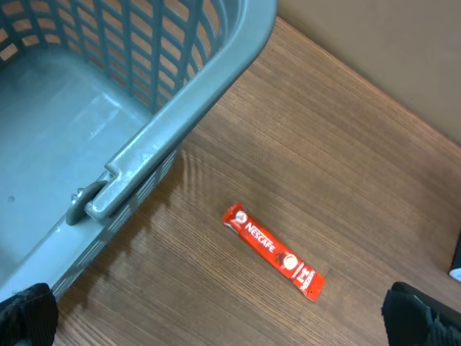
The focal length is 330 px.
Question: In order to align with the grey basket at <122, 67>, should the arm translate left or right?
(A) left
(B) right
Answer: A

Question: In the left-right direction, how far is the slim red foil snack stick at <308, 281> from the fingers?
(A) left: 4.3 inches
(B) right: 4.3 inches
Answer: B

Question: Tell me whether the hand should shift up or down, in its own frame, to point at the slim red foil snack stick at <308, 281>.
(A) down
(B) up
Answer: A

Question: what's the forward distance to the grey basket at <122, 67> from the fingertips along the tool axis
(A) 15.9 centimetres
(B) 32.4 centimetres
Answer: B

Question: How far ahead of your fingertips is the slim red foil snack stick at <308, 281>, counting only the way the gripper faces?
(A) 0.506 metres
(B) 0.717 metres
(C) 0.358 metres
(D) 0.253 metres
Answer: D

